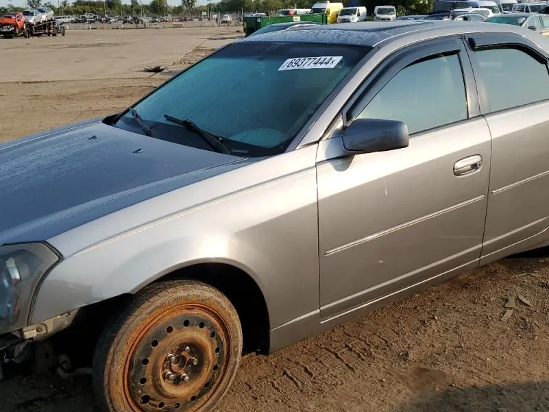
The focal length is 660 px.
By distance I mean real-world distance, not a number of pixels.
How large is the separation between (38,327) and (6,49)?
123ft

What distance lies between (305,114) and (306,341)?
1.26m

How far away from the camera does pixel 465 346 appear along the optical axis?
3548 millimetres

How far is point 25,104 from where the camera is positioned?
13.2 m

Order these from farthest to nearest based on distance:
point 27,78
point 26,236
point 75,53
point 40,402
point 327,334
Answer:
point 75,53, point 27,78, point 327,334, point 40,402, point 26,236

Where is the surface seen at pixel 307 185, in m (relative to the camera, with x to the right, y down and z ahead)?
(0.15, -0.09, 2.94)

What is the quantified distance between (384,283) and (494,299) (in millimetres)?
1140

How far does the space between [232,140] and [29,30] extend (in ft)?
178

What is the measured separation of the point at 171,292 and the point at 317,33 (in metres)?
1.98

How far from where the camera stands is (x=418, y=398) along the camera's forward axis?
3.06 m

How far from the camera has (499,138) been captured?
12.1 feet

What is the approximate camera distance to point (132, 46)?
36363mm

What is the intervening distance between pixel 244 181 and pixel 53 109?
412 inches

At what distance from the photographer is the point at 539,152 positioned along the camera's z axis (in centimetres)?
394

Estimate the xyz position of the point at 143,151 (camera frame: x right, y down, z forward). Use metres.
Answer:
(-0.65, -0.27, 3.26)

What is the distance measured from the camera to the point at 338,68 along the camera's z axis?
3.35 m

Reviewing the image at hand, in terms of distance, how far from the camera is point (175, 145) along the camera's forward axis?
10.8 ft

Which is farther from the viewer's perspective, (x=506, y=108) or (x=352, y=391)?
(x=506, y=108)

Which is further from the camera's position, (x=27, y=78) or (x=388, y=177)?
(x=27, y=78)

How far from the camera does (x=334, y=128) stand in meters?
3.11

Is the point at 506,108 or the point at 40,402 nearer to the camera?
the point at 40,402

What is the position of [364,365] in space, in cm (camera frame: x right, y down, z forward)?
(46, 81, 336)

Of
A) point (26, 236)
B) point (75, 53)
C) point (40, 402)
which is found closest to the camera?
point (26, 236)
